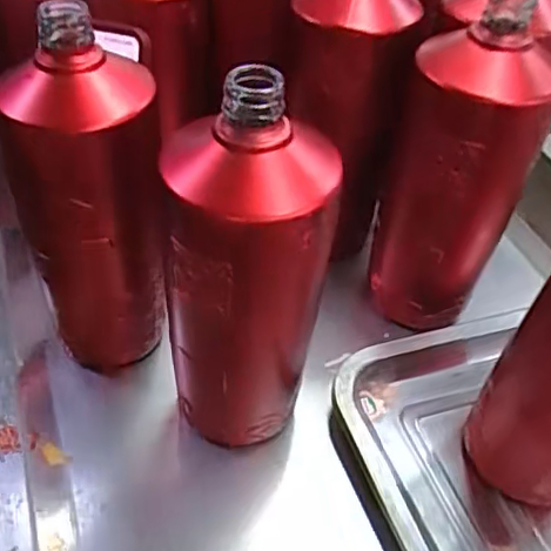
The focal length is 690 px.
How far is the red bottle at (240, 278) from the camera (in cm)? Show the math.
Opposite edges: (250, 63), (250, 445)
Actual size ~ 19.3 cm
Size in pixels = 445 - 63 = 382 px
Distance = focal length * actual size / size in pixels = 690 * 19.3 / 382 = 34.9 cm
